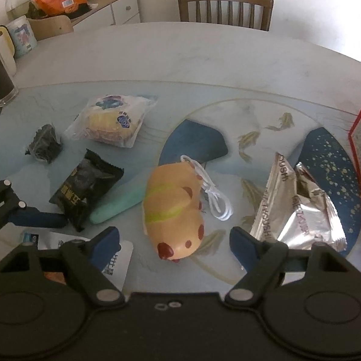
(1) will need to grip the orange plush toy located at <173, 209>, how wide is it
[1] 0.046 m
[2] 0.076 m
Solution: [1]
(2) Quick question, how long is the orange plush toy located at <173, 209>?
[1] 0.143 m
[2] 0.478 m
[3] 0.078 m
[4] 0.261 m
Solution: [3]
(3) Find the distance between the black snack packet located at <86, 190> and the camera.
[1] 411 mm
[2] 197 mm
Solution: [2]
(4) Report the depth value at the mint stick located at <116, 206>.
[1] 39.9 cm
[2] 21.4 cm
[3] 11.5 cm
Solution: [2]
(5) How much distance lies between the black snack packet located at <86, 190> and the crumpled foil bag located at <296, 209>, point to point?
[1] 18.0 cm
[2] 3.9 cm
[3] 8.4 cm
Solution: [1]
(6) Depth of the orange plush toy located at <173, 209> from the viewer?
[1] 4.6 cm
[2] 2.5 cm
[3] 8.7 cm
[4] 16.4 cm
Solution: [4]
